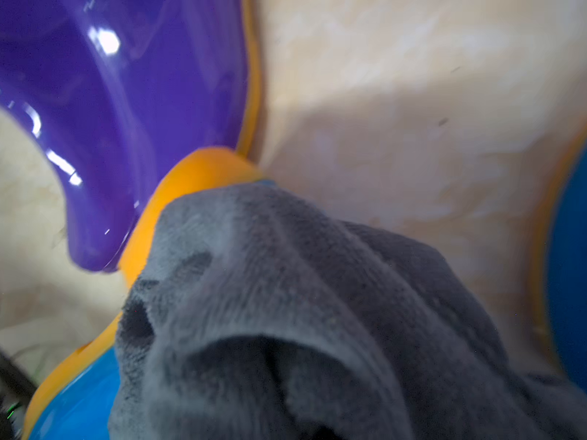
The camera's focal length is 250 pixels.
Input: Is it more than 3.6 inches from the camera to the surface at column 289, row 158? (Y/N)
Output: Y
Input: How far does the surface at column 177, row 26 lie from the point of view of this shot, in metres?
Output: 0.118 metres
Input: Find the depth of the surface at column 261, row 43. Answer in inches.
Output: 6.6 inches
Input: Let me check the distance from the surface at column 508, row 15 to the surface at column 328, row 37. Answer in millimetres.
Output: 88 millimetres
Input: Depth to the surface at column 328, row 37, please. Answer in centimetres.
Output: 14.9 centimetres
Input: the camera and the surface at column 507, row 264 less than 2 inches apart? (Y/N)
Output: N
